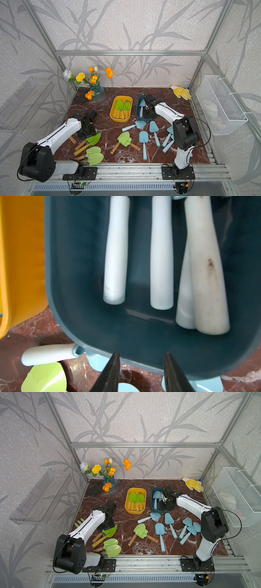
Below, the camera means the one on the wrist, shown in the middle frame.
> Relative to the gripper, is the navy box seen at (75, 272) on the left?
Yep
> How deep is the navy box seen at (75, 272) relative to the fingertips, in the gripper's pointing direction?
2.2 in more.
